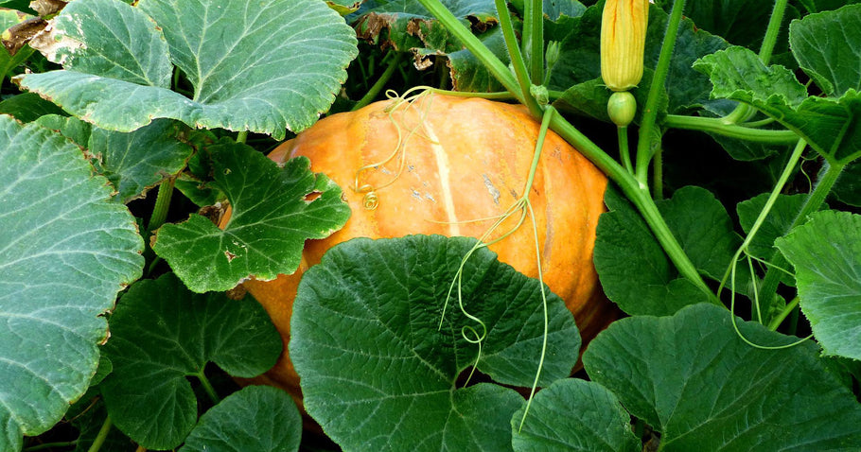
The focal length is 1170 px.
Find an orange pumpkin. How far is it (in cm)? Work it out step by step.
Pixel: (451, 194)
Opposite edges: (270, 157), (602, 202)
Size in pixels = √((602 - 270)² + (202 - 157)²) = 335 px
Real size ≈ 36.7 cm
Distance from the camera = focal length × real size / size in pixels = 1170 × 36.7 / 335 = 128.2 cm
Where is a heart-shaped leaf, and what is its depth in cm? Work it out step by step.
Pixel: (253, 221)
Opposite edges: (171, 267), (330, 180)
Size in pixels = √((330 - 171)² + (267 - 180)²) = 181 px
Real size ≈ 18.6 cm
Distance from the camera = focal length × real size / size in pixels = 1170 × 18.6 / 181 = 120.2 cm
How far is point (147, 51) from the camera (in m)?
1.209
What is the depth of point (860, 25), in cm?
126.0
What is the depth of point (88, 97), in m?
1.103
